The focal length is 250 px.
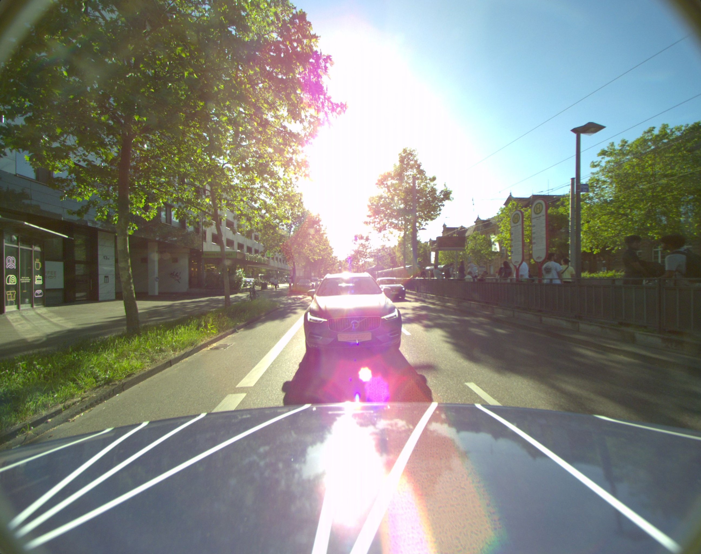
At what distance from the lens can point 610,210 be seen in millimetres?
24763

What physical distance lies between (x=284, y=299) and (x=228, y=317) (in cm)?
1066

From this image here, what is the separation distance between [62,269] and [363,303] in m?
17.3

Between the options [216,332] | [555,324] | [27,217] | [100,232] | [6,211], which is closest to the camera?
[555,324]

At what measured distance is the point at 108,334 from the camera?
23.8ft

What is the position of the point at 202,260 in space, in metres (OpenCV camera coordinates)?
(-14.66, -1.89, 24.08)

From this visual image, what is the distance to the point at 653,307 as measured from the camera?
4.22 meters

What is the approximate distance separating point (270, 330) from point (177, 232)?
17545 millimetres

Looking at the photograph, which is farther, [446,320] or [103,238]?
[103,238]

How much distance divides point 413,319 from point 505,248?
59.8 meters

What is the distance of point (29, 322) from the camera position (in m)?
8.67

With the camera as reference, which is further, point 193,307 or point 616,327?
point 193,307

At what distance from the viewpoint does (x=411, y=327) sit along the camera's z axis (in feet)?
25.8

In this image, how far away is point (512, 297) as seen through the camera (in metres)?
7.63

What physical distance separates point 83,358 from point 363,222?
1997 cm

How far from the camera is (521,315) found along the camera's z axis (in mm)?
7231

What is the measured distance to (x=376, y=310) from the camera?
4787 mm

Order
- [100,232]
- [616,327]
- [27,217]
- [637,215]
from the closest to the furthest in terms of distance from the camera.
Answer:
[616,327] → [27,217] → [100,232] → [637,215]

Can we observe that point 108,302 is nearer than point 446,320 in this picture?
No

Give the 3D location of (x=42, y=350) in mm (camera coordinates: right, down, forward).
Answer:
(-7116, 1628, 5668)

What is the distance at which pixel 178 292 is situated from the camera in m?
23.3

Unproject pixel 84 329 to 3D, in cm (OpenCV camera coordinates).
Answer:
(-851, 158, 785)

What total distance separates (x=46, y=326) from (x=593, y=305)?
1570 cm
